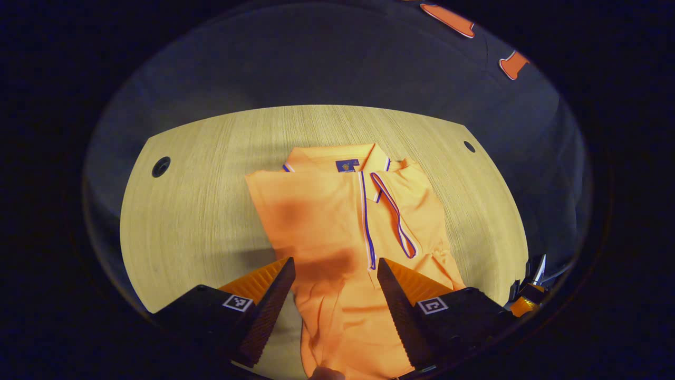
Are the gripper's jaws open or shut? Open
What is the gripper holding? Nothing, its jaws look empty
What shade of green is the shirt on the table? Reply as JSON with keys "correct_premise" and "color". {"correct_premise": false, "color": "orange"}
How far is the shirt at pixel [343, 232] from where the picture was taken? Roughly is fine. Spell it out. two hundred thirteen millimetres
